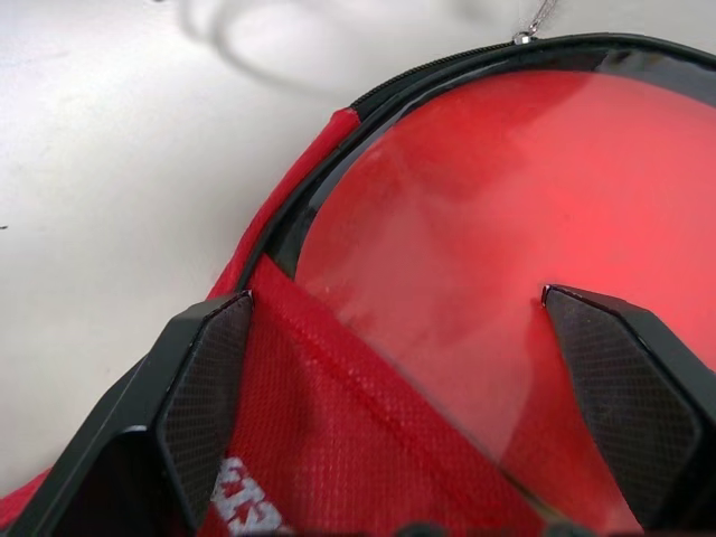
Prompt: Depth of the spot at pixel 217,465 from the viewer?
a) 3.6 cm b) 7.6 cm c) 1.7 cm
Response: b

Prompt: Looking at this photo, what's the depth of the table tennis paddle located at 493,235?
a) 32.0 cm b) 11.2 cm c) 6.6 cm d) 18.9 cm
Response: b

Prompt: So how far away from us is the spot at pixel 110,104 in this picture?
a) 30.6 cm b) 14.5 cm c) 3.2 cm d) 6.8 cm
Response: b

Prompt: The spot at pixel 514,227 vs the spot at pixel 224,497: is the first one farther from the camera?
a) No b) Yes
Response: b

Prompt: Please report the distance between the lens and the spot at pixel 472,273.
a) 10.7 cm b) 6.5 cm
Response: a

Prompt: How far does the spot at pixel 531,278 lie from the point of view of this shot?
a) 43.1 cm b) 27.1 cm c) 10.8 cm d) 17.1 cm
Response: c

Prompt: So how far away from us is the spot at pixel 557,278 in this picture?
a) 15.8 cm b) 10.8 cm c) 33.9 cm d) 23.1 cm
Response: b

